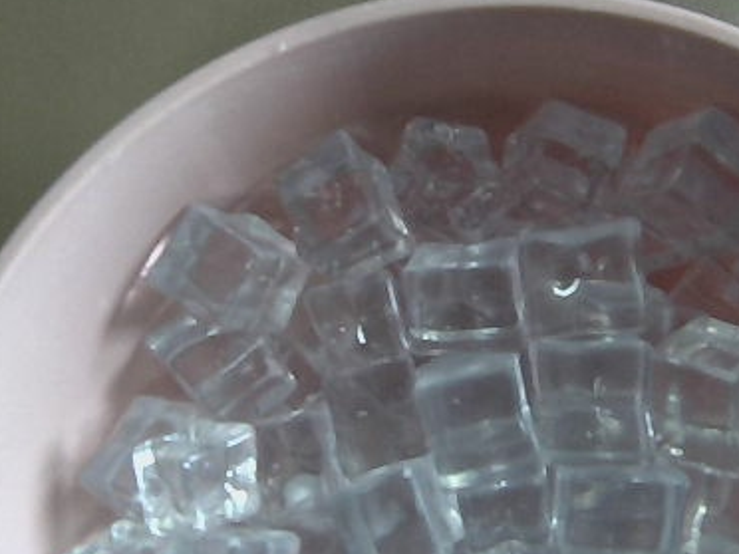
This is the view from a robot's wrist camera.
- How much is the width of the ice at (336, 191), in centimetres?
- That'd be about 2.3 cm.
